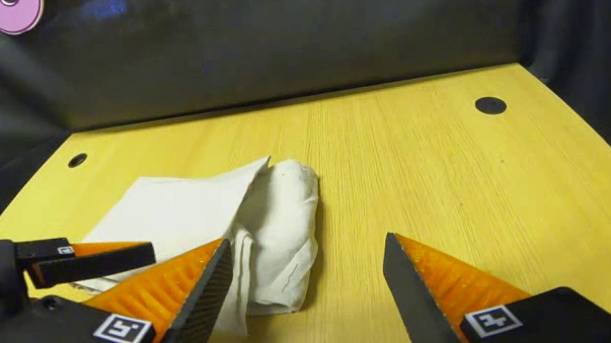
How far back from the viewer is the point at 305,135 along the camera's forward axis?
0.595 metres

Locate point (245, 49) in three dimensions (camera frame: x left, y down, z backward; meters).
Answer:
(0.112, -0.252, -0.550)

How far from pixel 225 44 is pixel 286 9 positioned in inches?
5.36

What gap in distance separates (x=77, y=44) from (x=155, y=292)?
0.662 meters

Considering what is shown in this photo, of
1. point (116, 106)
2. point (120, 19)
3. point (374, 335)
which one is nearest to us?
point (374, 335)

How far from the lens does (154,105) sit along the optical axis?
65.0 centimetres

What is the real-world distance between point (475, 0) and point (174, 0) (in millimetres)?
560

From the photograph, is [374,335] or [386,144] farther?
[386,144]

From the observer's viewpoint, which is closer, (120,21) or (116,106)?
(120,21)

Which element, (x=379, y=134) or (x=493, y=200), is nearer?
(x=493, y=200)

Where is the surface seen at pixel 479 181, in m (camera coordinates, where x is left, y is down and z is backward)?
(-0.263, 0.029, -0.445)

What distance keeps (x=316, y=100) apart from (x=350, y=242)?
1.227 ft

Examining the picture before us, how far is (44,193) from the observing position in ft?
1.959

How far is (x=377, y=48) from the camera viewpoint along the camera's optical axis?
0.547 meters

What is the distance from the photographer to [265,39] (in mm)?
536

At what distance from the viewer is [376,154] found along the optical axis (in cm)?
53.0

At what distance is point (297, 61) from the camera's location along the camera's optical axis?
0.571 meters

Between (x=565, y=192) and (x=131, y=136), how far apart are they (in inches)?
34.69

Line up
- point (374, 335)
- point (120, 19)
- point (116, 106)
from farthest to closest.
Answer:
point (116, 106), point (120, 19), point (374, 335)

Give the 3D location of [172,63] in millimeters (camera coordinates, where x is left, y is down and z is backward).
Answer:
(264, -232, -568)

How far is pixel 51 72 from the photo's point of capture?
54.8 centimetres

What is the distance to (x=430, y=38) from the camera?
532 mm

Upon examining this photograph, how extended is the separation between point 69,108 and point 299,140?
587 mm
